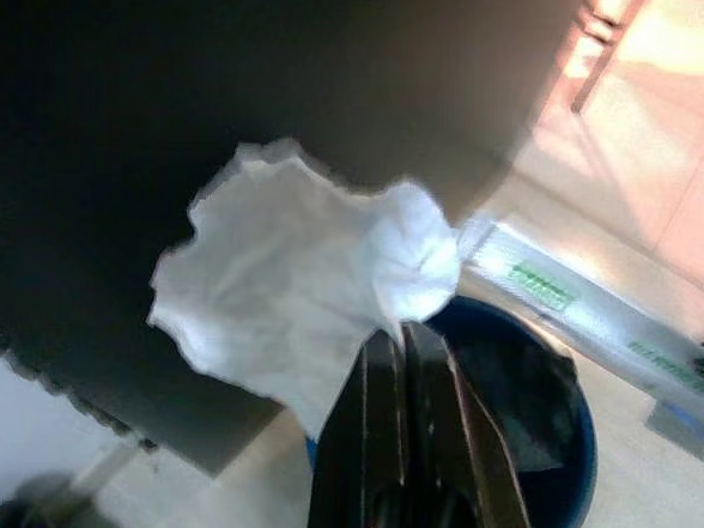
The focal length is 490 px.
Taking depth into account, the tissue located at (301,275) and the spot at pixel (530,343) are 0.469 metres apart.
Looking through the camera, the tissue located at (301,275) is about 0.127 metres away.
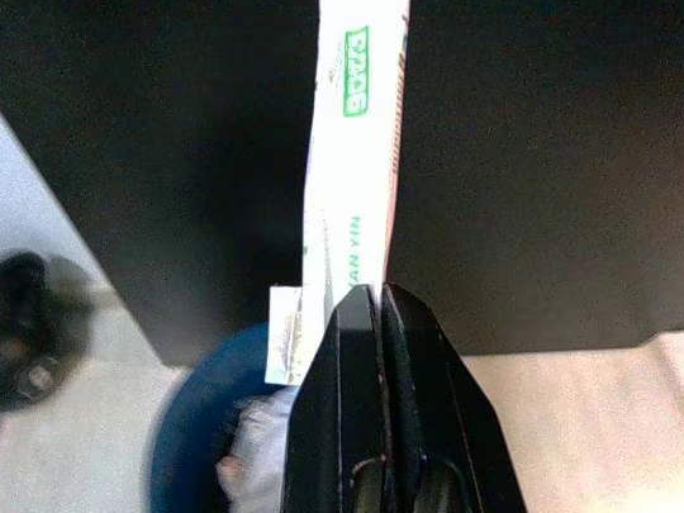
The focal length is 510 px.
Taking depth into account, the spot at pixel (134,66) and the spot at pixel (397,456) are 0.311 metres apart.
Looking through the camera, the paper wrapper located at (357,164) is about 0.119 metres away.
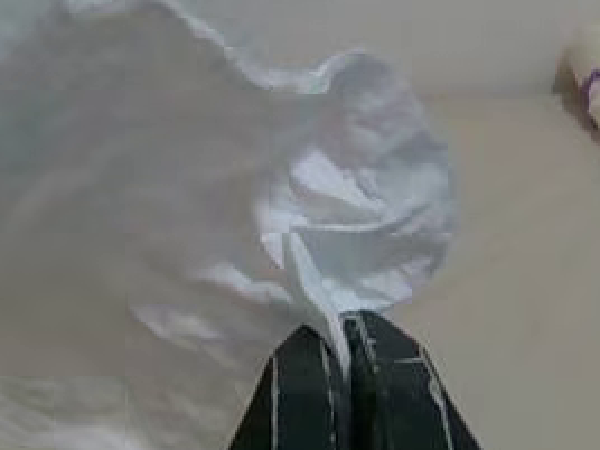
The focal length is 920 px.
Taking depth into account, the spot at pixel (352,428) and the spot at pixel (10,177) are 0.062 metres apart.
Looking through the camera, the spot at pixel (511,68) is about 0.959 metres away.
